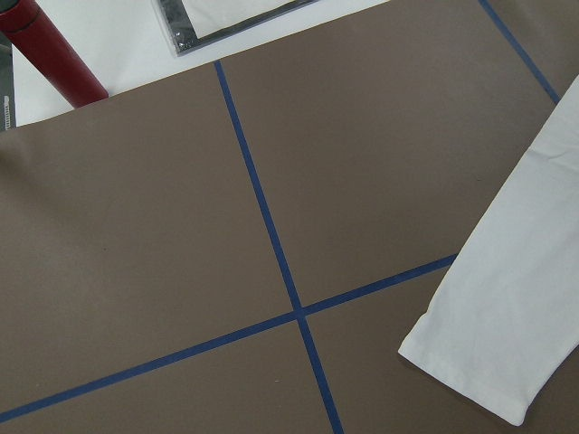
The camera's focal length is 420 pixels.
Ranking point [526, 33] and point [277, 344] by distance from the camera, which comes out farther?
Of point [526, 33] and point [277, 344], the one sitting further away is point [526, 33].
Depth reading at point [471, 115]?
Point [471, 115] lies at roughly 54.7 cm from the camera.
what's the real distance point [67, 303] to point [85, 224]
The distance of point [67, 303] from point [85, 224] is about 10.4 cm.
